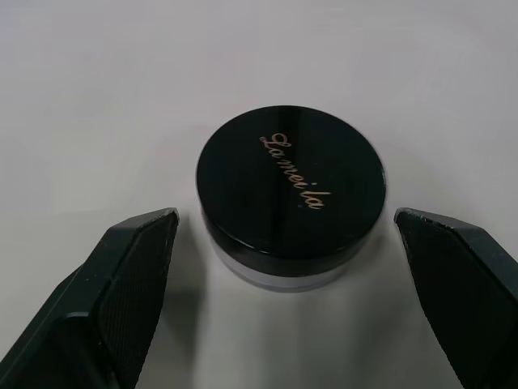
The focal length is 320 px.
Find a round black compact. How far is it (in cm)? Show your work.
Location: (290, 180)
Endpoints: (206, 144), (362, 243)
Apparent size = √((362 − 206)² + (243 − 144)²) = 185 px
True size ≈ 4.9 cm
Distance = focal length × true size ÷ apparent size = 320 × 4.9 ÷ 185 = 8.5 cm
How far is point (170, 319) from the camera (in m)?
0.10
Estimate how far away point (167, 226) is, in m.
0.09
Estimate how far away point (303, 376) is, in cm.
8.8
